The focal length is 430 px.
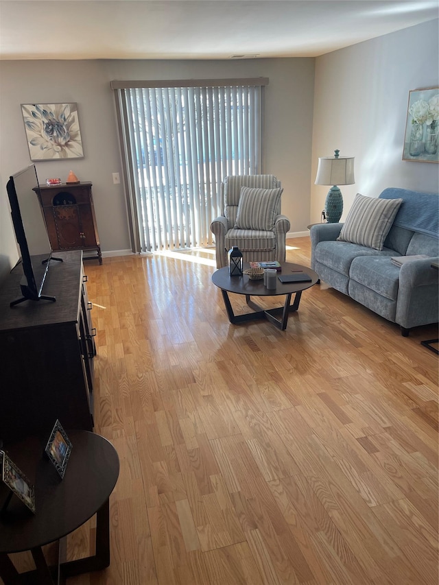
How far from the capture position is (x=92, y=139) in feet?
17.7

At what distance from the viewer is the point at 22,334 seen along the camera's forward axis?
202cm

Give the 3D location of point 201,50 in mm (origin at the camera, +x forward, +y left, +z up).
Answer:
(4680, 196, 2610)

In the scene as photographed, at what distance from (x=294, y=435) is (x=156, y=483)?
30.4 inches

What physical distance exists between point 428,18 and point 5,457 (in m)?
4.40

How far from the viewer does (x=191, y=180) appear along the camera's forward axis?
227 inches

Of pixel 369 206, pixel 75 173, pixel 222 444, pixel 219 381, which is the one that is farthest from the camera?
pixel 75 173

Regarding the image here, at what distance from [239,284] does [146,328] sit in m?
0.88

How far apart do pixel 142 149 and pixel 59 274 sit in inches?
126

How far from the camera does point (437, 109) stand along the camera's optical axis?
3781 mm

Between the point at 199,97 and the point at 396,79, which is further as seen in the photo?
the point at 199,97

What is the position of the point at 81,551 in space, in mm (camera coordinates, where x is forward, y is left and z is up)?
(1715, 543, -1024)

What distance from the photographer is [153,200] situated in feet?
18.8

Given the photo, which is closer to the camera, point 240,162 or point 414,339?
point 414,339

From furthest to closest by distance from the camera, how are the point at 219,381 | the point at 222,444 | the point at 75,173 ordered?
the point at 75,173 → the point at 219,381 → the point at 222,444

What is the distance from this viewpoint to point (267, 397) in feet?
8.75

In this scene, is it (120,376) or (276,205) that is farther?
(276,205)

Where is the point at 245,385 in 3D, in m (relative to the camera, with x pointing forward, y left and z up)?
(2.81, -0.17, -0.60)

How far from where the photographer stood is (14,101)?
502cm

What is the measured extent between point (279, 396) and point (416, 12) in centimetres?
317

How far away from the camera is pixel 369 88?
4719mm

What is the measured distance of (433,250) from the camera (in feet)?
11.7

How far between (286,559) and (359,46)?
198 inches
